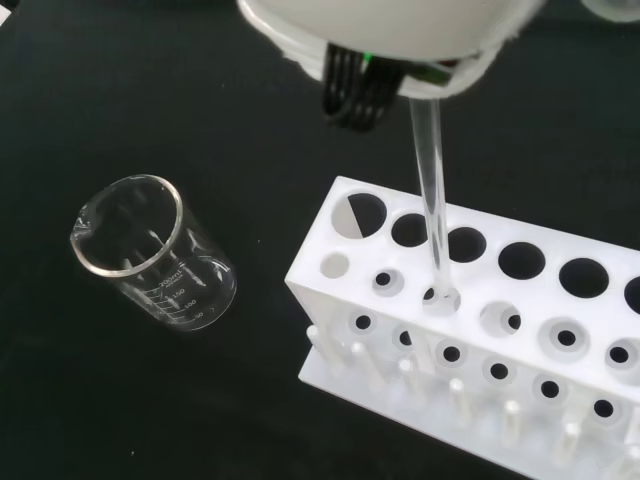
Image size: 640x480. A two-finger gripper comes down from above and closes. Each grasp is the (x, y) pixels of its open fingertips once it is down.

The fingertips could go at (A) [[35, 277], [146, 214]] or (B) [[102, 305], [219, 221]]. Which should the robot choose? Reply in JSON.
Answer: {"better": "B", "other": "finger_hits_object"}

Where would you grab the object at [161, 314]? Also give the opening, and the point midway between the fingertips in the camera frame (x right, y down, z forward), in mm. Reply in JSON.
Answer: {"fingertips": [[93, 296], [202, 197]], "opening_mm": 90, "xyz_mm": [-109, 3, 384]}

